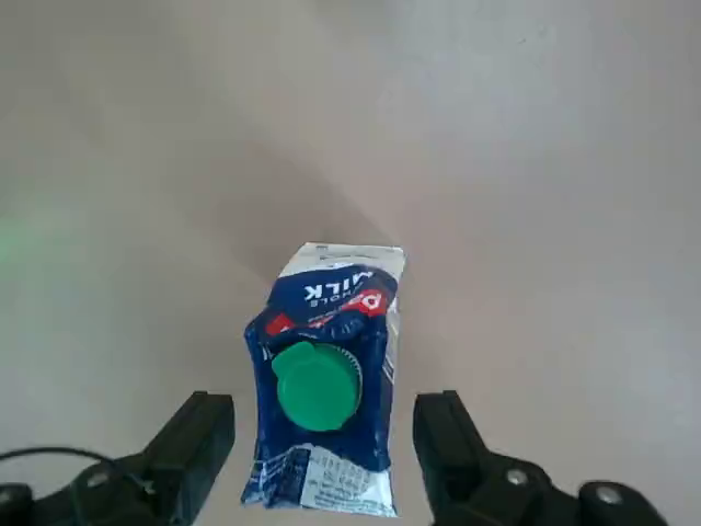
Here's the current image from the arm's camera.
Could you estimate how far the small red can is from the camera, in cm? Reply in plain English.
The camera can't see the small red can from here.
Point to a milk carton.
<326, 378>
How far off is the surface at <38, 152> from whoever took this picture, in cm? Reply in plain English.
The depth of the surface at <38, 152> is 33.3cm.
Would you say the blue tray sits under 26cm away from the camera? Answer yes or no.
I can't see the blue tray here.
